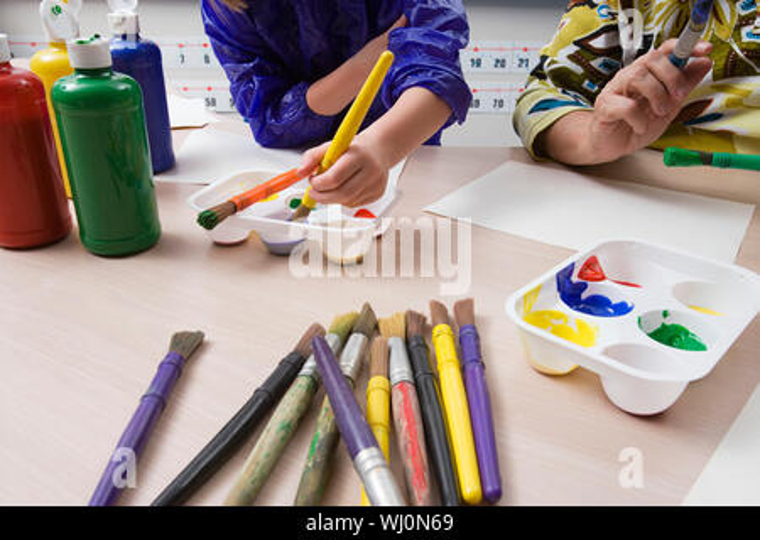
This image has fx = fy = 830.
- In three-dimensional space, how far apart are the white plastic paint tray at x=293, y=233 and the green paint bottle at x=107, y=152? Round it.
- 0.17 m.
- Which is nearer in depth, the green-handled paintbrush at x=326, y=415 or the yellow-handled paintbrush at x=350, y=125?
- The green-handled paintbrush.
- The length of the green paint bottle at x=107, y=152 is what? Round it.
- 0.18 m.
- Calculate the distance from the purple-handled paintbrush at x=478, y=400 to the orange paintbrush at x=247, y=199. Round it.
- 0.31 m.
